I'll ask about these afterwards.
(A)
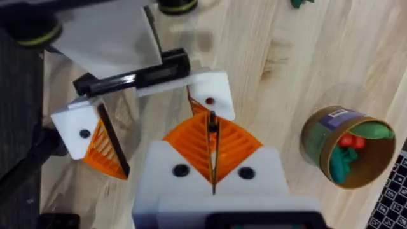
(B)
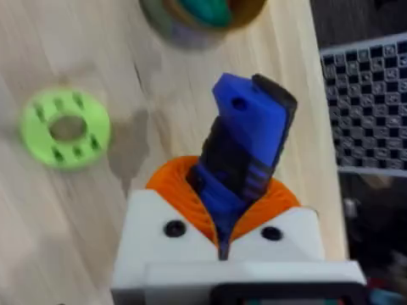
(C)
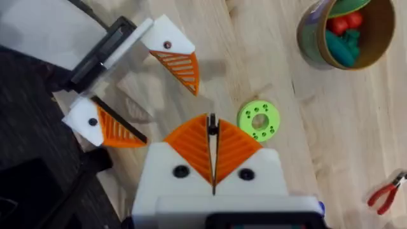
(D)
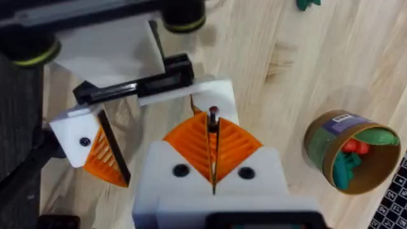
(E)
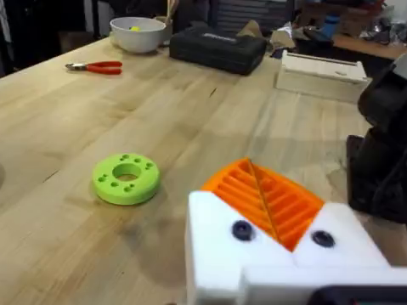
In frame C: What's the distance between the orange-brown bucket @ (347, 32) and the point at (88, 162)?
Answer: Around 0.518 m.
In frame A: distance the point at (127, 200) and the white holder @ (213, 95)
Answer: Around 0.334 m.
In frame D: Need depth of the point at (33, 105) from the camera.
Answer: Around 1.198 m.
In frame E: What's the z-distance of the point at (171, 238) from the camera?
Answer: Around 0.350 m.
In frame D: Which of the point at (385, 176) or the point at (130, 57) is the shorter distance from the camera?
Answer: The point at (130, 57).
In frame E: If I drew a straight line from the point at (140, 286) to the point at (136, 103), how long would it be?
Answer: Around 0.393 m.
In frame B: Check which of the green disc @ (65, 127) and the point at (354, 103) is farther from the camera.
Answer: The point at (354, 103).
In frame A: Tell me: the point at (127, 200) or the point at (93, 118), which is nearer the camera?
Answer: The point at (93, 118).
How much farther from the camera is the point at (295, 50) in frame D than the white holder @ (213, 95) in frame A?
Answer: 0.188 m.
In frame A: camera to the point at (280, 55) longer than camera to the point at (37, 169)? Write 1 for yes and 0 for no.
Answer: 1
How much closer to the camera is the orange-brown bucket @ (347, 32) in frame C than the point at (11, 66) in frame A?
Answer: 0.711 m.
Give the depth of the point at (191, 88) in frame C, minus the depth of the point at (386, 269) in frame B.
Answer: -1.668 m.
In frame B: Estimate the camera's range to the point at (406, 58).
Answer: Around 1.268 m.
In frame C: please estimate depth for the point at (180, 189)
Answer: Around 0.126 m.
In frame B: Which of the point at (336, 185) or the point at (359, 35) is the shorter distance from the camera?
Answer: The point at (336, 185).
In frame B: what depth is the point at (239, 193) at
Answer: Around 0.155 m.
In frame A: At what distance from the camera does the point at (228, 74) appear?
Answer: Around 0.421 m.
